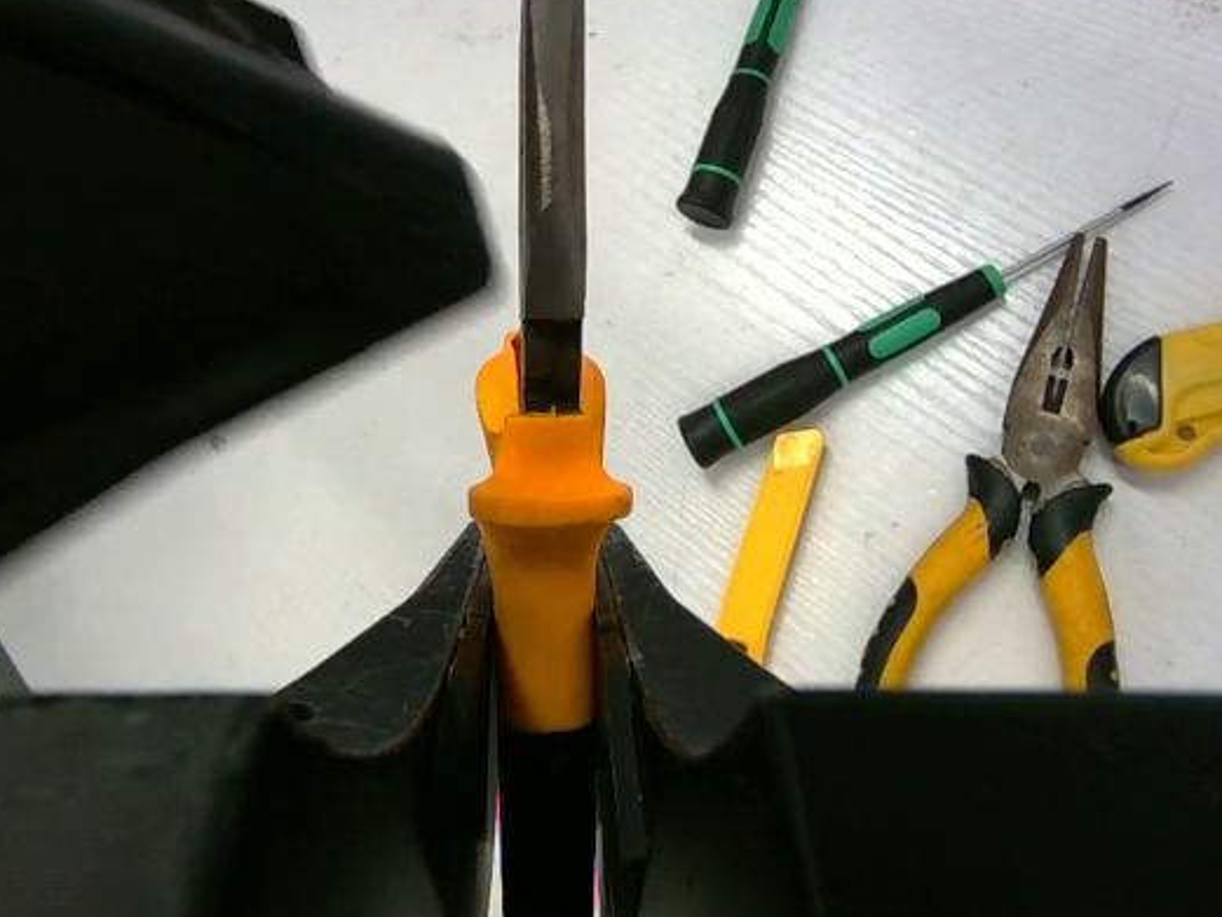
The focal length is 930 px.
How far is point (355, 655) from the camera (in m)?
0.090
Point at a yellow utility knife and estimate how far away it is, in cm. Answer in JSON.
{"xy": [1185, 392], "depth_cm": 22.3}
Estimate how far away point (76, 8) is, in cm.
5.2
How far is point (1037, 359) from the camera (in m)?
0.241
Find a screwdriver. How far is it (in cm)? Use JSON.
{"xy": [793, 388], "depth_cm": 26.3}
